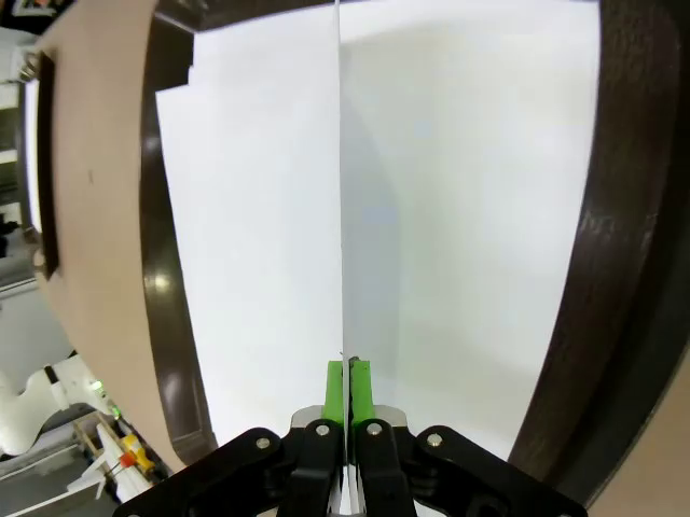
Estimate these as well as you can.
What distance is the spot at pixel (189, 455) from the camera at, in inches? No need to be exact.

That's 12 inches.

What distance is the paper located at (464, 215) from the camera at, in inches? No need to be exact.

That's 5 inches.

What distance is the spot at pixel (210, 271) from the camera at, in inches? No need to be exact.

That's 9 inches.

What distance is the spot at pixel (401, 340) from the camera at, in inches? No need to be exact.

That's 6 inches.

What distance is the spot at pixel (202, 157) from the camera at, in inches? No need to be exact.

That's 8 inches.

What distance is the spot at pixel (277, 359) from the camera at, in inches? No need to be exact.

That's 8 inches.

